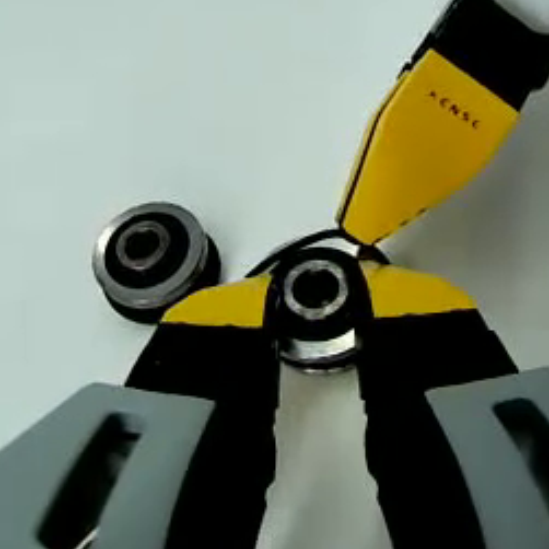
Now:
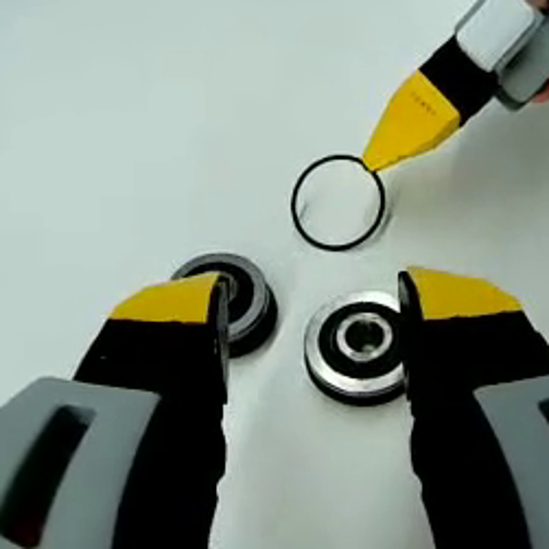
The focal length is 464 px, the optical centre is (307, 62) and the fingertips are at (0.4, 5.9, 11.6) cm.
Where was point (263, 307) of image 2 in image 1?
[200, 260]
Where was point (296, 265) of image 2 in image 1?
[245, 221]
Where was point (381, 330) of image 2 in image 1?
[335, 281]
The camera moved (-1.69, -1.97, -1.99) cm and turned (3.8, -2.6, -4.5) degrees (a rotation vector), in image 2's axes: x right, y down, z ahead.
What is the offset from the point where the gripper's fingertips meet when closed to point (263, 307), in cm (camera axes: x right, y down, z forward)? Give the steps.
Same point in image 1: (200, 260)
Lens distortion: significant, but it mostly cancels in the depth
Without the rotation = (200, 260) rotated by (-3.8, 2.6, 4.5) degrees = (202, 287)
Shift in x = 202 − 263 = -61 px
Pixels from centre = 202 − 307 = -105 px
Depth = (focal length × move right − pixels from centre × move ahead) / shift = (464 × (-1.69) − (-105) × (-1.99)) / (-61) = (-784.16 − 208.95) / (-61) = -993.11 / (-61) = 16.3 cm
Right of the camera ≈ -1.7 cm
Down from the camera ≈ 9.6 cm
Offset = (right, down, depth) − fingertips = (-1.7, 9.6, 16.3) − (0.4, 5.9, 11.6) = (-2.1, 3.7, 4.7) cm
Is that point where the fingertips would close? no
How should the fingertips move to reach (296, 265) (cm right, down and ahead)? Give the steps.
Same point in image 1: (245, 221)
Lens distortion: significant, but it mostly cancels in the depth
Without the rotation = (245, 221) rotated by (-3.8, 2.6, 4.5) degrees = (251, 250)
Shift in x = 251 − 296 = -45 px
Pixels from centre = 251 − 307 = -56 px
Depth = (focal length × move right − pixels from centre × move ahead) / shift = (464 × (-1.69) − (-56) × (-1.99)) / (-45) = (-784.16 − 111.44) / (-45) = -895.6 / (-45) = 19.9 cm
Right of the camera ≈ -0.5 cm
Down from the camera ≈ 9.4 cm
Offset = (right, down, depth) − fingertips = (-0.5, 9.4, 19.9) − (0.4, 5.9, 11.6) = (-0.9, 3.5, 8.3) cm
Is that point where the fingertips would close? no
